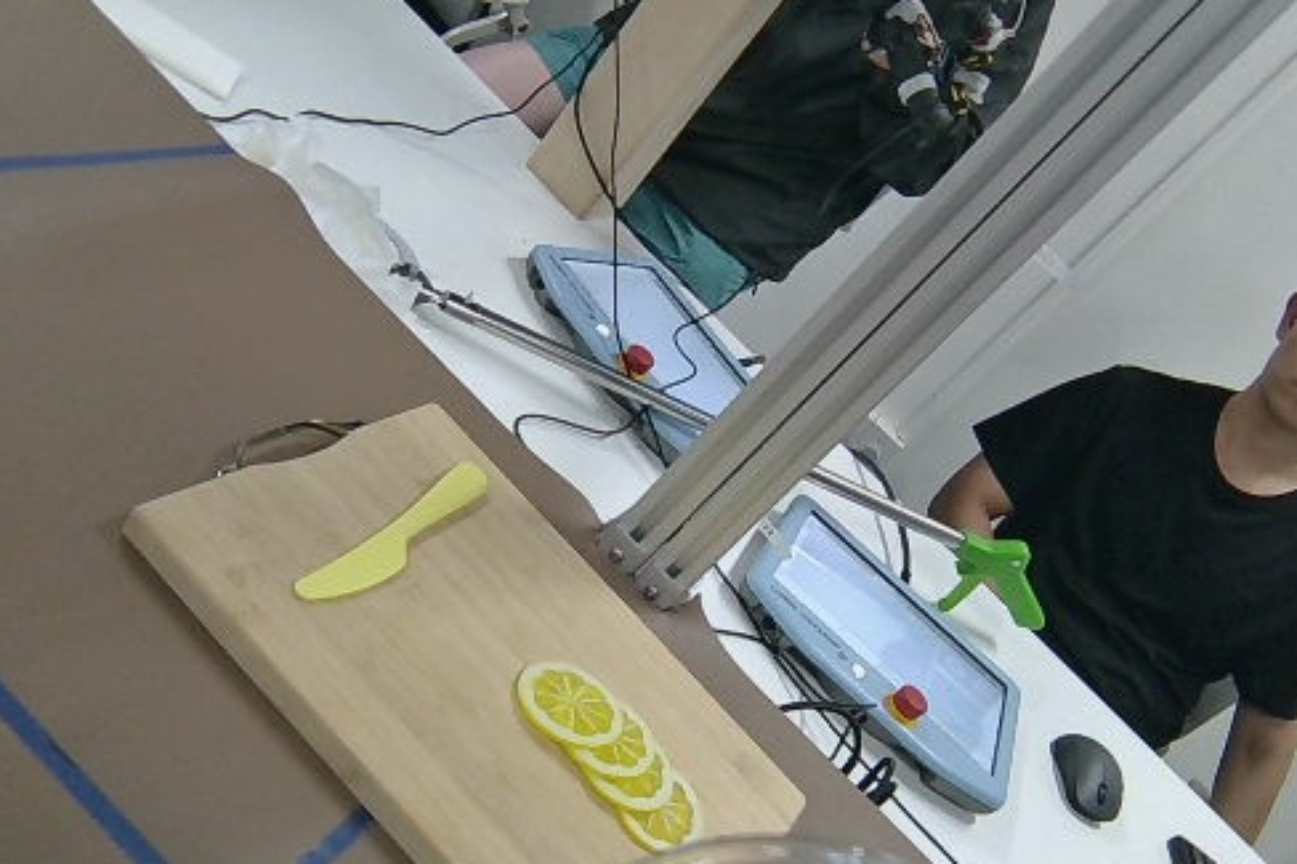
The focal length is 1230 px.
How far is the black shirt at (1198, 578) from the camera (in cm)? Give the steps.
True span ~ 49.6 cm
Opposite edges: (1107, 373), (1255, 706)
Span in the image = sqrt((1255 - 1107)**2 + (706 - 373)**2) = 364 px
Distance from the camera = focal length * true span / span in the image = 1230 * 49.6 / 364 = 167.6 cm
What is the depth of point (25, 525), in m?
0.527
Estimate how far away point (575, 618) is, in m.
0.696
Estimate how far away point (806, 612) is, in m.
1.071
